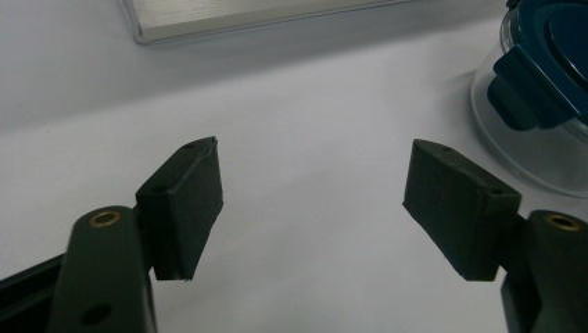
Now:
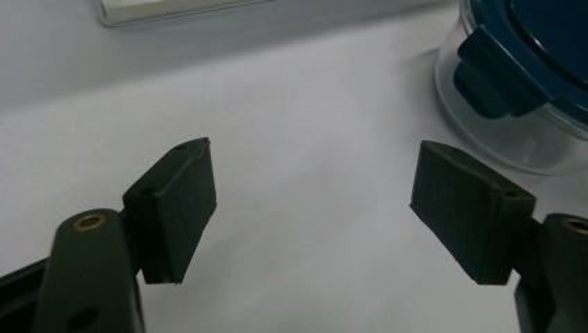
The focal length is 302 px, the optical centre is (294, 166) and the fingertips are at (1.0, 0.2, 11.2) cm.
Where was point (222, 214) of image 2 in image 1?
[231, 216]
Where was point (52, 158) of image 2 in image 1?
[86, 165]
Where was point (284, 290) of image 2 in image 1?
[290, 291]
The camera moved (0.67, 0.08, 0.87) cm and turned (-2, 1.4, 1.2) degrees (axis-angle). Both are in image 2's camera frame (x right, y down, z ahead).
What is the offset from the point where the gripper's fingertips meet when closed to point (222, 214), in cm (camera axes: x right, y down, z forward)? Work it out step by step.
Match in image 1: (231, 216)
Lens distortion: small
Without the rotation = (231, 216) rotated by (2, -1.4, -1.2) degrees = (225, 207)
Disparity in y = 207 - 214 = -7 px, too small to triangulate
Estimated depth ≈ 14.9 cm
Right of the camera = (x - centre x) * depth / focal length = (222 - 294) * 14.9 / 302 = -3.6 cm
Down from the camera = (y - centre y) * depth / focal length = (214 - 166) * 14.9 / 302 = 2.4 cm
From the fingertips = (right, down, depth) - fingertips = (-3.6, 2.4, 14.9) - (1.0, 0.2, 11.2) = (-4.6, 2.2, 3.7) cm
Between the fingers? no
